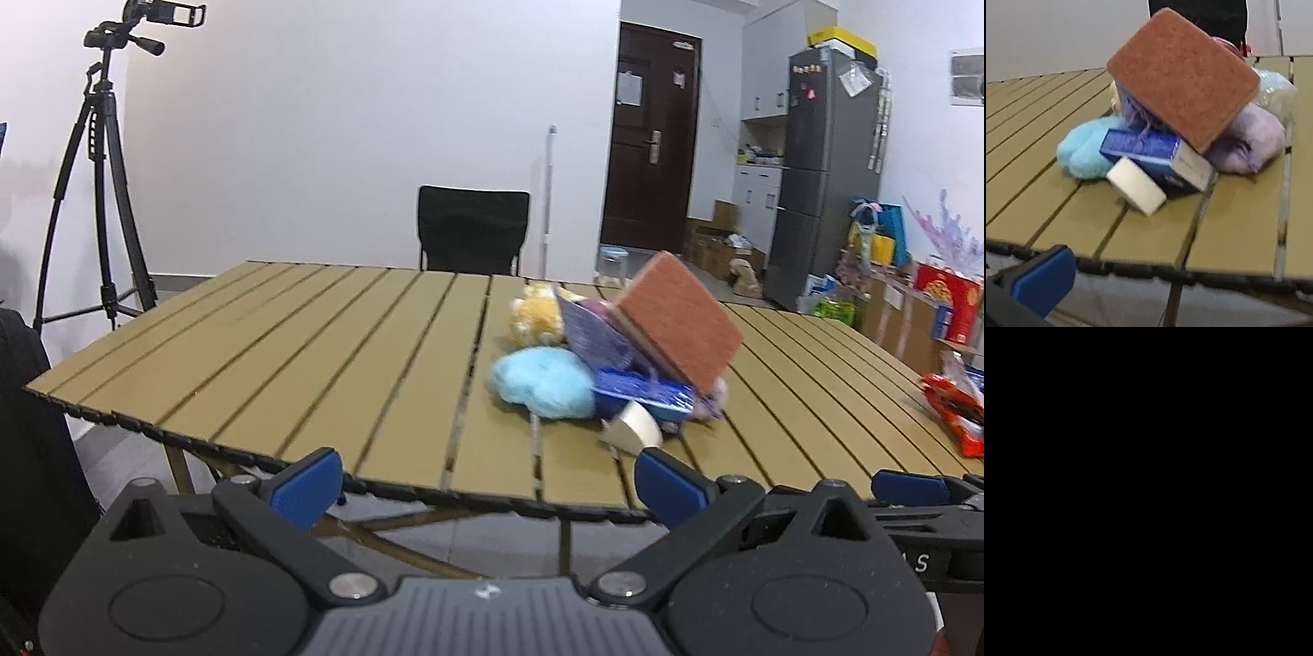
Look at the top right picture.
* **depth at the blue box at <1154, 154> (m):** 0.284
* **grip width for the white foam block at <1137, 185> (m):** 0.024
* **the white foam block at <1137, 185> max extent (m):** 0.046
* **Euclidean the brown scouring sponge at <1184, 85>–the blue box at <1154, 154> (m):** 0.054
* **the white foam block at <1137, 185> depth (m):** 0.287
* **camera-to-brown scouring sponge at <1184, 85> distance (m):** 0.287
